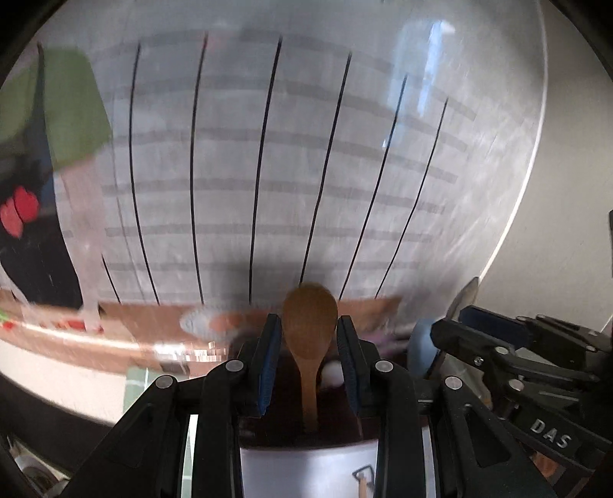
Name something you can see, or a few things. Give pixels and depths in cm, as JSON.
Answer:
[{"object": "pale blue utensil", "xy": [420, 353], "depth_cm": 18.1}, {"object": "dark brown utensil holder", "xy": [280, 418], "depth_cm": 13.4}, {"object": "wooden spoon", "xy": [309, 330], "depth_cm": 12.3}]

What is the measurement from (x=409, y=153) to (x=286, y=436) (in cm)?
20.9

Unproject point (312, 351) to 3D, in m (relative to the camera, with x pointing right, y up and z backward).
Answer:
(0.002, -0.051, -0.122)

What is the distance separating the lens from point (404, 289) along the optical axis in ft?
0.77

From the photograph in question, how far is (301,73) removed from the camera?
0.329 feet

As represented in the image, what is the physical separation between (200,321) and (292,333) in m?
0.11

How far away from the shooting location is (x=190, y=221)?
13.7 cm

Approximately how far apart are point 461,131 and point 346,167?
0.11 metres

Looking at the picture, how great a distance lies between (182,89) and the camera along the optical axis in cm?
8.9

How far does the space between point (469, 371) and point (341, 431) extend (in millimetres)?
247

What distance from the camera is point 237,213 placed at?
0.14 meters

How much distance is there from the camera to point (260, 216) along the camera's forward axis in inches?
5.83

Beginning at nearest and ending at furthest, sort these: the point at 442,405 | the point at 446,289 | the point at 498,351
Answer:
the point at 442,405
the point at 498,351
the point at 446,289

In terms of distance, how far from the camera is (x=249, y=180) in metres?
0.13

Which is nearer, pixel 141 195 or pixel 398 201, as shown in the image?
pixel 141 195

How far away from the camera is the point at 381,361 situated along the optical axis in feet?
0.26

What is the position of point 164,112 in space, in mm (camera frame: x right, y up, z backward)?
(-79, 81, -93)
